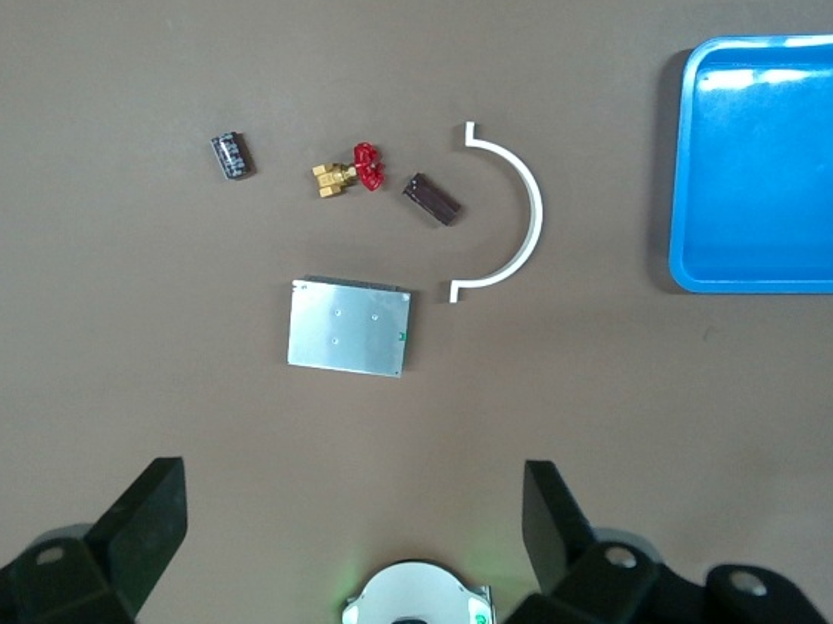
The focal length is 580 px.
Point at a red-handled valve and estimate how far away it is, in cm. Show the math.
Pixel: (371, 171)
Endpoints: (361, 144), (376, 186)
Size in the image = sqrt((376 - 361)^2 + (186 - 144)^2) = 45 px
Real size ≈ 4.7 cm
Distance = focal length * real size / size in the image = 580 * 4.7 / 45 = 60.6 cm
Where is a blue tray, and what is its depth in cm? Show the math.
Pixel: (765, 202)
Endpoints: (764, 37), (764, 292)
Size in the image = 292 - 37 = 255 px
Real size ≈ 26.3 cm
Distance = focal length * real size / size in the image = 580 * 26.3 / 255 = 59.8 cm
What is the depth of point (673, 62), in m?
0.61
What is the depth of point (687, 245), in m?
0.64
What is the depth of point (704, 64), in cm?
59.5
